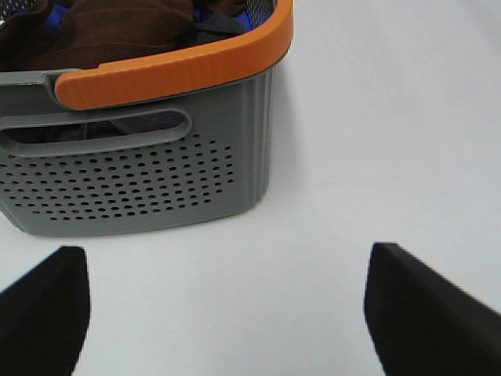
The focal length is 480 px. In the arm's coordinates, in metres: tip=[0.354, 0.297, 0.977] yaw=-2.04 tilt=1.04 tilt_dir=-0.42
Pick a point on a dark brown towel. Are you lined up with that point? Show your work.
Dark brown towel: pixel (110, 12)
Spot straight below the gripper: below the picture
Error right in the picture: about -0.106 m
Error up in the picture: about 0.299 m
Picture right, in the arm's axes = (cos(yaw), sin(yaw)) = (cos(-2.04), sin(-2.04)) = (-0.452, -0.892)
Picture up, in the arm's axes = (-sin(yaw), cos(yaw)) = (0.892, -0.452)
Move = error right * picture right + error up * picture up = -0.106 * (-0.452, -0.892) + 0.299 * (0.892, -0.452) = (0.315, -0.041) m
Goal = tip + move = (0.354, 0.297) + (0.315, -0.041) = (0.669, 0.256) m
Distance to move = sqrt(0.315^2 + (-0.041)^2) = 0.318 m
Lined up (within 0.02 m)? 0.318 >= 0.02, so no
